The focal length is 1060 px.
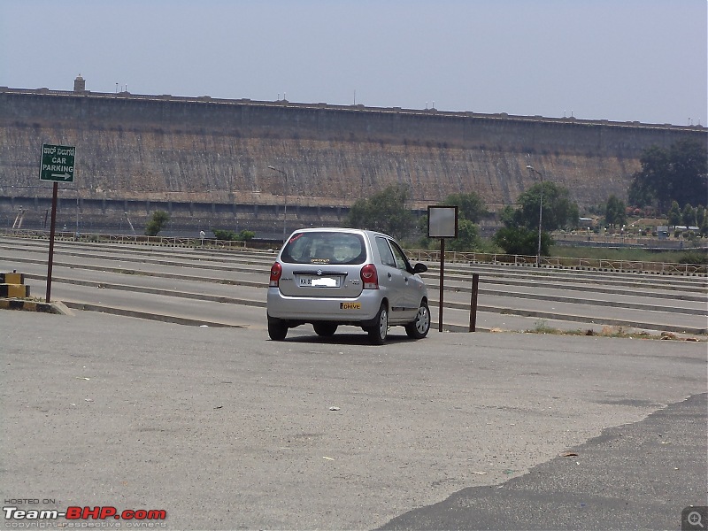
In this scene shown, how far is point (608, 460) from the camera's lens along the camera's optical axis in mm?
7254

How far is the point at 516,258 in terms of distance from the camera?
246 feet

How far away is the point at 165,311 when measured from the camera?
925 inches

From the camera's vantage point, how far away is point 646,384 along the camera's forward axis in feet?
38.5

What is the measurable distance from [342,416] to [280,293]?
6.34m

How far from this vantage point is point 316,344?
1498 centimetres

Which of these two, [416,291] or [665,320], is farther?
[665,320]

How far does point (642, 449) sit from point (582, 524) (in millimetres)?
2325

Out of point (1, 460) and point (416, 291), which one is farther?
point (416, 291)

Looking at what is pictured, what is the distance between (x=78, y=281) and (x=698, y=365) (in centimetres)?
2330

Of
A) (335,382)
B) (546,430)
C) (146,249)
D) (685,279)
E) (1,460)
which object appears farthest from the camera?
(146,249)

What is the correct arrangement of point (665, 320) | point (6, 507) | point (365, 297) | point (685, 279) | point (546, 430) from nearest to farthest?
point (6, 507), point (546, 430), point (365, 297), point (665, 320), point (685, 279)

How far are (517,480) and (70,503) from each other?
106 inches

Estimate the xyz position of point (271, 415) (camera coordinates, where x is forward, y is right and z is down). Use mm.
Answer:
(8430, -660, 1197)

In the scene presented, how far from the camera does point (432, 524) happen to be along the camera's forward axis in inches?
215

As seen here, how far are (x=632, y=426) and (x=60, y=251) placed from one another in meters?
53.5

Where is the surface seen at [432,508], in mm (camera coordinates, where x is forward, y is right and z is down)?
(5789, 429, 1331)

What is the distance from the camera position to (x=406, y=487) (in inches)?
246

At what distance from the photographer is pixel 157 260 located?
169 ft

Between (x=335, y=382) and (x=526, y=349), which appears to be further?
(x=526, y=349)

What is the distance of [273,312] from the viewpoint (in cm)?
1484

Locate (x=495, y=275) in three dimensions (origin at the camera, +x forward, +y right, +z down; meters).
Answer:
(51.09, 6.83, 0.49)

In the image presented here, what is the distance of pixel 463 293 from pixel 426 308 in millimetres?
17825
